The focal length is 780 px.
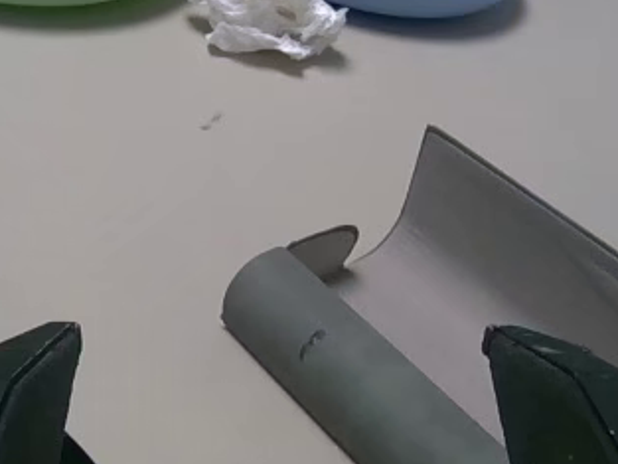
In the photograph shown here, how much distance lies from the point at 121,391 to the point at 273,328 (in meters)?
0.049

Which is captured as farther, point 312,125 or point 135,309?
point 312,125

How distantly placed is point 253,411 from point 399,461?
0.143 feet

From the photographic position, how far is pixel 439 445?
0.205 m

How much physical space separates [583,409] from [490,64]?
0.367 meters

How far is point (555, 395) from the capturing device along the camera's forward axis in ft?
0.342

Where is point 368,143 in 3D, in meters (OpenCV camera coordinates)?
(0.025, -0.038, 0.352)

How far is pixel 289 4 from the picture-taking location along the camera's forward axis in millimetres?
380

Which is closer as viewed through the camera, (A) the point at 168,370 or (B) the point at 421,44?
(A) the point at 168,370

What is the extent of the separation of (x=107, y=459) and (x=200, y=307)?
0.214ft

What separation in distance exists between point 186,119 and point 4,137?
3.04 inches

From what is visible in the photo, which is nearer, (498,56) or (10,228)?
(10,228)

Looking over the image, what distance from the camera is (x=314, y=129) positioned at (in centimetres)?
35.1

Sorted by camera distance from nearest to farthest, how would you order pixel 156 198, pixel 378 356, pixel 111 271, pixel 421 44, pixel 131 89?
pixel 378 356, pixel 111 271, pixel 156 198, pixel 131 89, pixel 421 44

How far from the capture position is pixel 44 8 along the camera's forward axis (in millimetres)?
377

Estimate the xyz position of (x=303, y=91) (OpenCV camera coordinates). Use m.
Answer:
(-0.004, -0.065, 0.373)

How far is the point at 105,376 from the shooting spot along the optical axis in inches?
8.61

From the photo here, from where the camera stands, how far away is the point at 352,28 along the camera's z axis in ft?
1.438

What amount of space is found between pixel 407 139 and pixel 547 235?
4.69 inches

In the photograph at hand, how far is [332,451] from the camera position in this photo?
0.220 m

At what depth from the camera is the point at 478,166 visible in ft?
0.865

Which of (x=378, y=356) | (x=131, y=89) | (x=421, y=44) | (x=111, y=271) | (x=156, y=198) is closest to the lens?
(x=378, y=356)

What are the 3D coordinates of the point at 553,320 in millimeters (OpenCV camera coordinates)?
(78, 29, 263)
